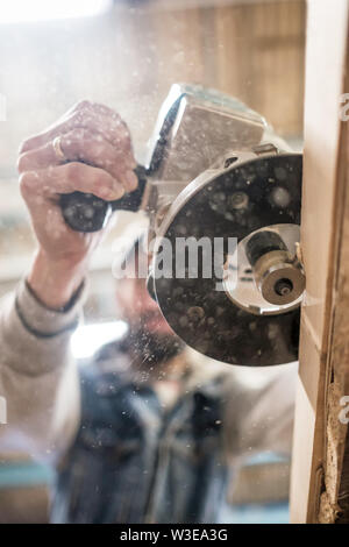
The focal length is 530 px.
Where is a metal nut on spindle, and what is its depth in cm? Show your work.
Position in the image: (275, 268)
Edge pixels: (257, 232), (291, 302)
Span in the image = sqrt((291 - 257)**2 + (302 - 232)**2) = 78 px
Real span ~ 6.5 cm
Depth = focal length * real span / span in the image = 530 * 6.5 / 78 = 44.2 cm
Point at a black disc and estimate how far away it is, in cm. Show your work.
Position in the image: (232, 221)
Edge pixels: (220, 359), (246, 163)
Span in the image = sqrt((246 - 220)**2 + (359 - 163)**2) = 198 px
Real span ~ 17.7 cm
Depth = focal length * real span / span in the image = 530 * 17.7 / 198 = 47.4 cm
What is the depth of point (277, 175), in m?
0.451
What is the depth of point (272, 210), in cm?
45.8
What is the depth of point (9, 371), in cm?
68.1
